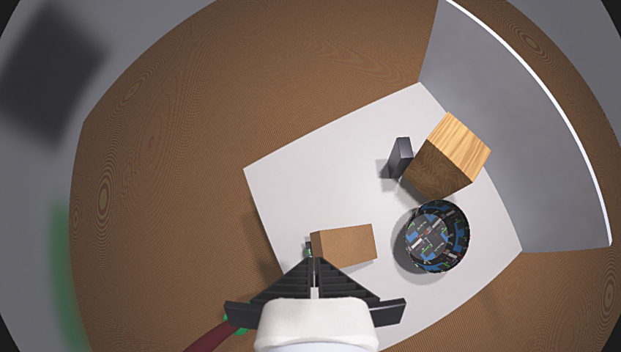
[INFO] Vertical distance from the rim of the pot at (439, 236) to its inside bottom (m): 0.091
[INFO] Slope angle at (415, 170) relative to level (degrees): 90
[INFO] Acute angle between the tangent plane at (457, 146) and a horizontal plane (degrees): 0
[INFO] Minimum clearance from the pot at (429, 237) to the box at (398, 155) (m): 0.100
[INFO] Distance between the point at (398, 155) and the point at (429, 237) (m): 0.262
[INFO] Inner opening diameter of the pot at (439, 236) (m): 0.181
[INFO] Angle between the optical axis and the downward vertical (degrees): 21
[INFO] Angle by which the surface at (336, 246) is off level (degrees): 38
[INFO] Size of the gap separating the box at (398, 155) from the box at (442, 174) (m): 0.008
